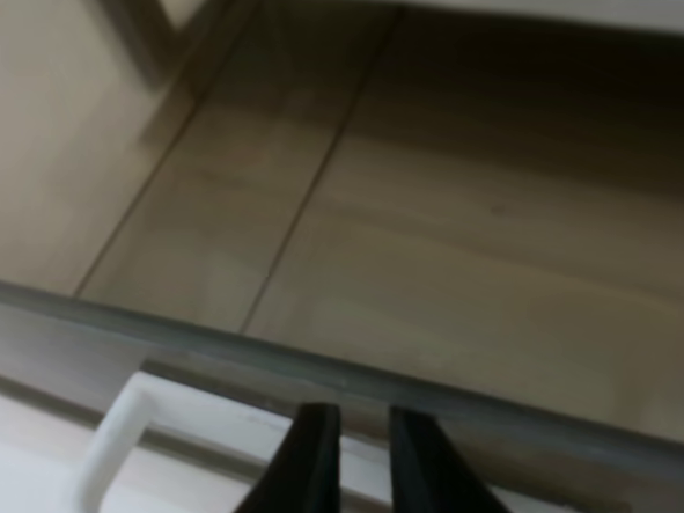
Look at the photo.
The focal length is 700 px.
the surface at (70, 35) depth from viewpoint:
23.2 cm.
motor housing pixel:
Motor housing not found.
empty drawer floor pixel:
(435, 247)
